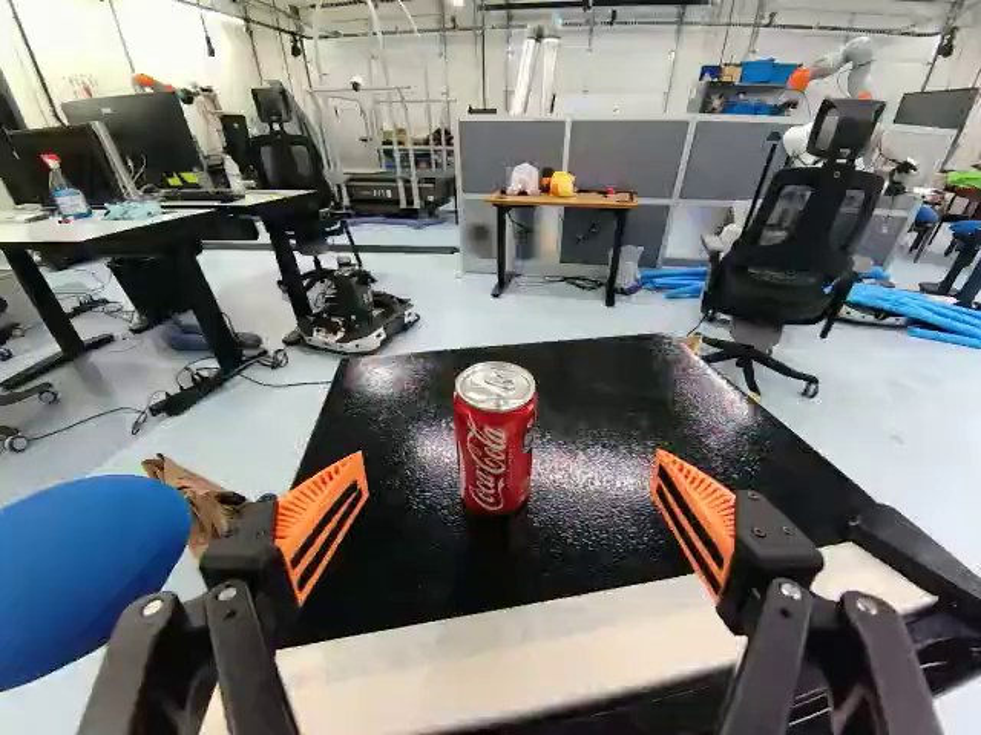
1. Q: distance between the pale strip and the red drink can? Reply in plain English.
Straight-line distance, the pale strip to the red drink can: 0.124 m.
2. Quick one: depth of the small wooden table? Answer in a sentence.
The small wooden table lies at roughly 2.309 m from the camera.
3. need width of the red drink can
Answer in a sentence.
The width of the red drink can is 0.052 m.
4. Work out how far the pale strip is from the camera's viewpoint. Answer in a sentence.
The distance from the camera to the pale strip is 0.201 m.
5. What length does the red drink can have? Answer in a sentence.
Measured along its longest side, the red drink can is about 0.117 m.
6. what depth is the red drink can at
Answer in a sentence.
Looking through the camera, the red drink can is about 0.237 m away.
